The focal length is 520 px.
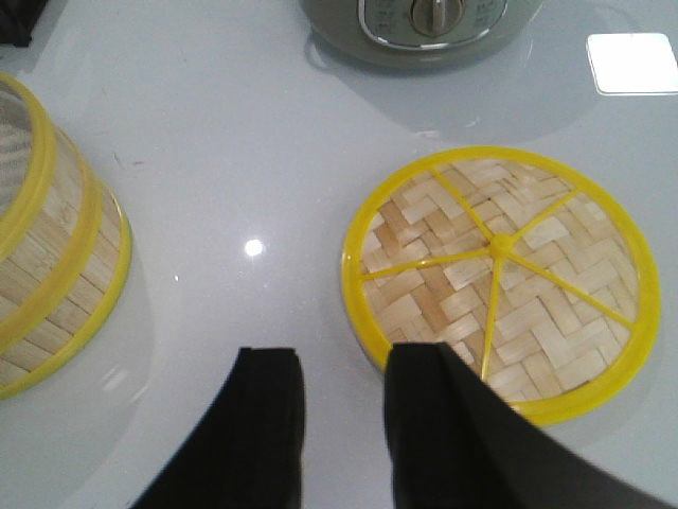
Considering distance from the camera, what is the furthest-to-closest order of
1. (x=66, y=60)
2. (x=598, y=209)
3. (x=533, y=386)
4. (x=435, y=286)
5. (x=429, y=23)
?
1. (x=66, y=60)
2. (x=429, y=23)
3. (x=598, y=209)
4. (x=435, y=286)
5. (x=533, y=386)

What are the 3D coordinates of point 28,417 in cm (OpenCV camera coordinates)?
(-21.4, 12.2, 36.6)

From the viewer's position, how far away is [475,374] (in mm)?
99

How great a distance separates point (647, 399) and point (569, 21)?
0.372 meters

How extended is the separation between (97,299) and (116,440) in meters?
0.101

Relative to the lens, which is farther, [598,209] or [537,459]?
[598,209]

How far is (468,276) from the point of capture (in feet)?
1.188

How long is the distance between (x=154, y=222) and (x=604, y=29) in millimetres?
466

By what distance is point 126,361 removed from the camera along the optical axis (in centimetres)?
38.2

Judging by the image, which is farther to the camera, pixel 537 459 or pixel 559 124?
pixel 559 124

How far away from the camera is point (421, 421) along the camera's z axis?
0.091 m

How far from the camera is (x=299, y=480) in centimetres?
9.0

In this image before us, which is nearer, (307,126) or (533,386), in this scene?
(533,386)

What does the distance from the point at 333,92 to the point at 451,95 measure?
0.368 feet

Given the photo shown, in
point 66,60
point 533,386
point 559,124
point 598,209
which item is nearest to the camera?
point 533,386

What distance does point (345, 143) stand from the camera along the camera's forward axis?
0.470 m

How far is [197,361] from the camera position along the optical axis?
1.240ft

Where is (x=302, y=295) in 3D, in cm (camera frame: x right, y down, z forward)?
(-2.5, 4.1, 40.0)

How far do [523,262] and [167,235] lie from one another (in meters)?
0.279

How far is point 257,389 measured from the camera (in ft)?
0.316

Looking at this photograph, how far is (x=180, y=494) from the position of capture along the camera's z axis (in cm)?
7.2

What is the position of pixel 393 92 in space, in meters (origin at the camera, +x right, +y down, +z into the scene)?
(0.055, -0.142, 0.497)

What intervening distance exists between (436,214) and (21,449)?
1.091ft
